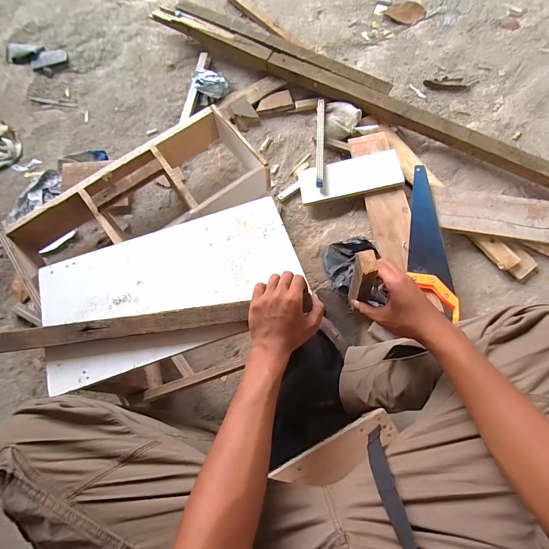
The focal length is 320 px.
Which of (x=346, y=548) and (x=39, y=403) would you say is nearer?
(x=346, y=548)

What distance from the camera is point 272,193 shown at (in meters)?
0.905

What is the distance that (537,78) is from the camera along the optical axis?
3.201 feet

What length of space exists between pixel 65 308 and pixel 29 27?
3.923 feet

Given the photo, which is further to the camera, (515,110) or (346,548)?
(515,110)

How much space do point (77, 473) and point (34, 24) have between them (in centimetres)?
146.1

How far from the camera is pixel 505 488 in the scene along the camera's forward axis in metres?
0.370

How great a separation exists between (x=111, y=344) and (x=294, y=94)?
0.874 m

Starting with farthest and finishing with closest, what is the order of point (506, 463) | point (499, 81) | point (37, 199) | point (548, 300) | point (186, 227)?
point (499, 81) > point (37, 199) > point (548, 300) > point (186, 227) > point (506, 463)

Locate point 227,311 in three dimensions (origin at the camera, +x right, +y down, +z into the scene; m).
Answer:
(-0.072, 0.056, 0.492)

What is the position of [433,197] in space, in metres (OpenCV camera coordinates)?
(0.409, -0.197, 0.825)

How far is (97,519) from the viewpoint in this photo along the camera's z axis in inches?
13.95

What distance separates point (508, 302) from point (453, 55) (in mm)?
810

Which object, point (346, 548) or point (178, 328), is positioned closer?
point (346, 548)

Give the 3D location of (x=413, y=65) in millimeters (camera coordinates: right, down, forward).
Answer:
(442, -664, 1021)

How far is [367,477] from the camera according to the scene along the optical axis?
1.327 feet

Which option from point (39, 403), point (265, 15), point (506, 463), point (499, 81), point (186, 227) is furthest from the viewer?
point (265, 15)

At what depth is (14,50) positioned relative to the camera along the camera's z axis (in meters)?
1.058

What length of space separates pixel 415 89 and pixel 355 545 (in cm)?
113.3

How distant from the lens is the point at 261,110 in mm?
975

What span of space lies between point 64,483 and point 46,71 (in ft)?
4.065

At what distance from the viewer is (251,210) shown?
0.587 meters

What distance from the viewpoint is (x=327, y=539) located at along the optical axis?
1.173 ft
